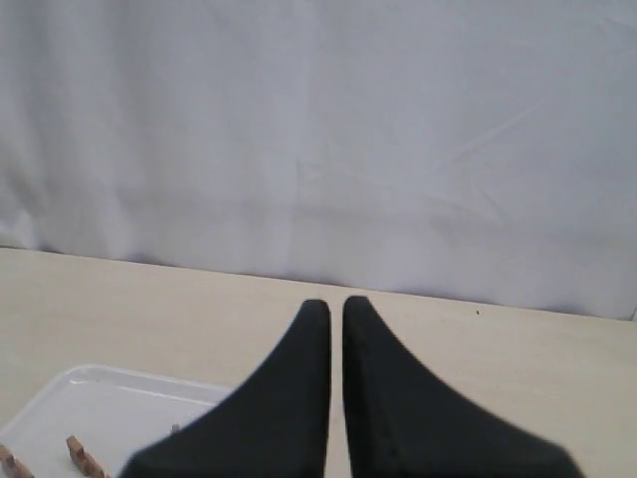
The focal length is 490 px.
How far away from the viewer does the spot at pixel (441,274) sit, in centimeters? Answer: 65.9 centimeters
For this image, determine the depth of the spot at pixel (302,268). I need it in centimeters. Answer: 69.1 centimeters
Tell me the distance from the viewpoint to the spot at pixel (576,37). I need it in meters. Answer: 0.506 meters
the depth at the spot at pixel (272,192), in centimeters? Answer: 64.5 centimeters
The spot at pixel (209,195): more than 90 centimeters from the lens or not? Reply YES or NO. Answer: NO
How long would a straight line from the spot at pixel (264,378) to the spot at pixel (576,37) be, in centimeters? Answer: 55.0 centimeters
